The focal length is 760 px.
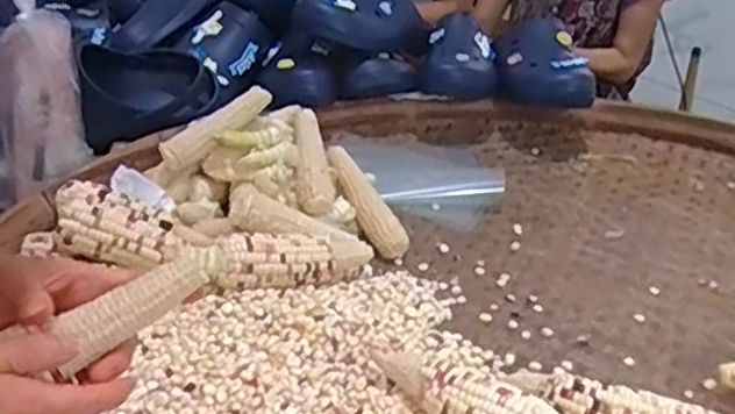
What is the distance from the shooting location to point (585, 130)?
3.889 feet

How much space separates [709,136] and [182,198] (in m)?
0.782

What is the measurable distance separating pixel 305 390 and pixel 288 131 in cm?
36.3

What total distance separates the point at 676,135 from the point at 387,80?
17.62 inches

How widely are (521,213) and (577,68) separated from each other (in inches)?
9.94

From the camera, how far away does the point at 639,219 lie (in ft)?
3.306

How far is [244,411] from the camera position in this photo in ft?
1.935

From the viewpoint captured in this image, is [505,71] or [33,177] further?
[505,71]

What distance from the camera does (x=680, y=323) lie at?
0.769 m

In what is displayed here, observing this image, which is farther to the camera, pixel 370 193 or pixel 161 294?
pixel 370 193

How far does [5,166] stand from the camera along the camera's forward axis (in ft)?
2.874

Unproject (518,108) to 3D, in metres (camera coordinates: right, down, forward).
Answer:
(0.238, -0.155, 1.206)

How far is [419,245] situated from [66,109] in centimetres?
42.3

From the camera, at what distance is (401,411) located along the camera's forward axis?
0.597 m

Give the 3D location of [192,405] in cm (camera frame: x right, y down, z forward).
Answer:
(-13.6, 15.4, 59.2)

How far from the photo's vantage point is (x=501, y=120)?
119.5 cm

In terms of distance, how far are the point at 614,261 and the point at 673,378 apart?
229 mm

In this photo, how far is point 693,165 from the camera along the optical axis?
1.129m

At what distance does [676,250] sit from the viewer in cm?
92.6

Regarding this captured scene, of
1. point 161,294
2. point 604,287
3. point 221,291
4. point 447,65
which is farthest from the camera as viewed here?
point 447,65

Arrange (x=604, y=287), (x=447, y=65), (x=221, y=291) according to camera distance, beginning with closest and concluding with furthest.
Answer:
(x=221, y=291)
(x=604, y=287)
(x=447, y=65)

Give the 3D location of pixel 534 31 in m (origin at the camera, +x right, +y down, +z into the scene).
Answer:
(0.256, -0.268, 1.169)

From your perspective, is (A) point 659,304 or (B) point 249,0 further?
(B) point 249,0
